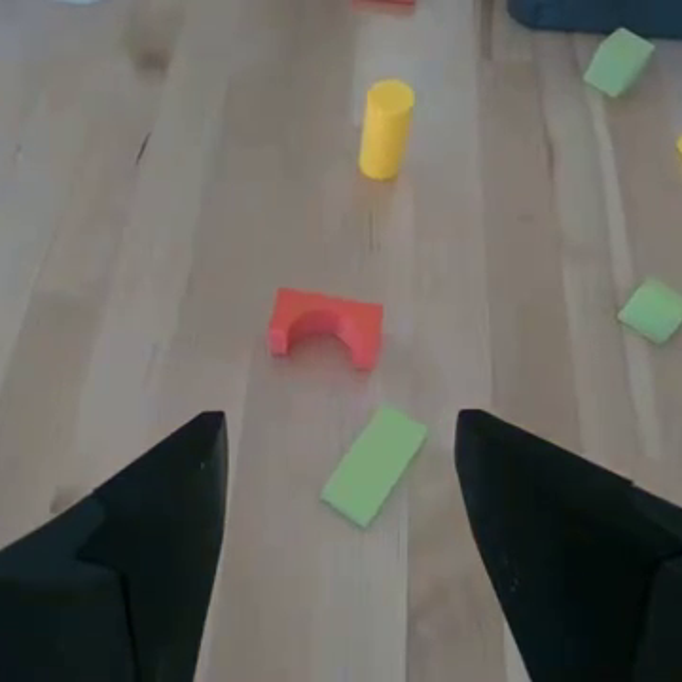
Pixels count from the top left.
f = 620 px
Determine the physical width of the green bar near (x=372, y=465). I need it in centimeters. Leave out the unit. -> 3.0
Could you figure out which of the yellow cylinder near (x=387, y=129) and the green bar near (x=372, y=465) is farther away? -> yellow cylinder
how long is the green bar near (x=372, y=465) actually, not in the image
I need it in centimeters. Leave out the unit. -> 6.4
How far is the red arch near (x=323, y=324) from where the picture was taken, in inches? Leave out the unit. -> 14.1
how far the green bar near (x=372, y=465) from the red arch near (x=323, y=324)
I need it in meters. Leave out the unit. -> 0.086
